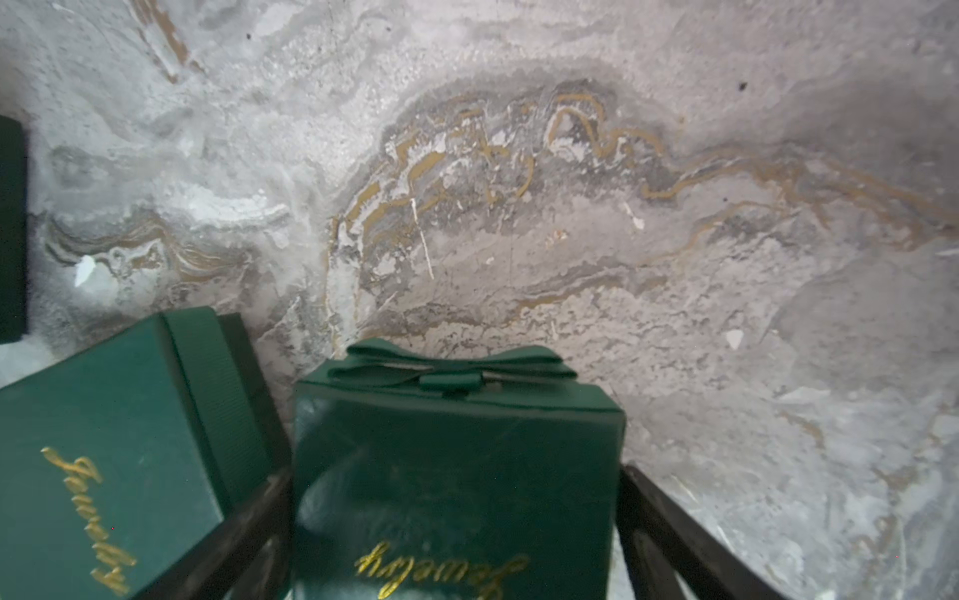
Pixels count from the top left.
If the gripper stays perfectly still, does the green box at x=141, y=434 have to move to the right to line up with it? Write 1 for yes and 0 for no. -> 1
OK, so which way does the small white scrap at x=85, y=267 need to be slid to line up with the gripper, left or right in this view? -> right
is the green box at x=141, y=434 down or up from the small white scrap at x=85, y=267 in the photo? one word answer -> down
